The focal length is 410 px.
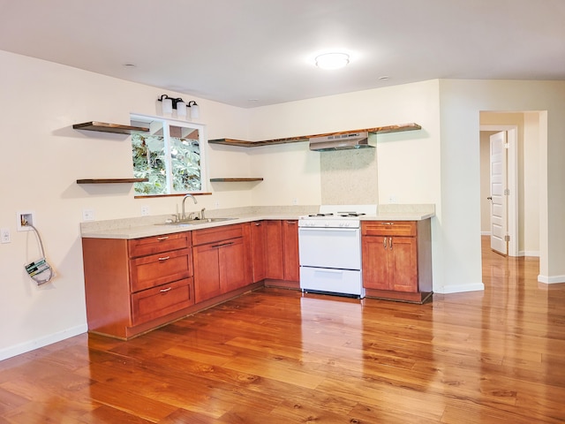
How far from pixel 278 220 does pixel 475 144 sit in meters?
2.37

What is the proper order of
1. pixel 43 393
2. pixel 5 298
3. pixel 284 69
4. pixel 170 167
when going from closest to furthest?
pixel 43 393, pixel 5 298, pixel 284 69, pixel 170 167

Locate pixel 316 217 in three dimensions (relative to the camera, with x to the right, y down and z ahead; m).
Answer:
(0.39, 0.07, 4.62)

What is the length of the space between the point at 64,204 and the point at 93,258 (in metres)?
0.52

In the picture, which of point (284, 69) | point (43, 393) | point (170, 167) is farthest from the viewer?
point (170, 167)

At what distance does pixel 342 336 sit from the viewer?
3336 mm

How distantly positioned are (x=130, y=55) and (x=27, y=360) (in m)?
2.48

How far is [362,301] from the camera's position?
14.2 ft

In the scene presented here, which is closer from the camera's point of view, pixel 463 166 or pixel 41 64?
pixel 41 64

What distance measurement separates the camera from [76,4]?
237 cm

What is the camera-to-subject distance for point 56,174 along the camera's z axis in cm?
343

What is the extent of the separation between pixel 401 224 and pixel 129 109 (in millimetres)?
2957

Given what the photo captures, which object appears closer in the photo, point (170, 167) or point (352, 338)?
point (352, 338)

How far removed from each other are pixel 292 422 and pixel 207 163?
3.54 meters

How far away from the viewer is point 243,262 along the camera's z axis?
469cm

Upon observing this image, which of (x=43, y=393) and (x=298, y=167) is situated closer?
(x=43, y=393)

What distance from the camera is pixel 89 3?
92.5 inches

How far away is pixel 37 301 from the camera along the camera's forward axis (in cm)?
331

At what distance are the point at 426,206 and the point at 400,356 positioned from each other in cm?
211

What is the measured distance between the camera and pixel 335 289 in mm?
4562

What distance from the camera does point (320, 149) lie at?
4949 millimetres

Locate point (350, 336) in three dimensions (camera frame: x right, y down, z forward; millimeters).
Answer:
(549, 1015, 3309)

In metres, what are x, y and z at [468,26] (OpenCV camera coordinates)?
(1.33, -1.32, 2.92)
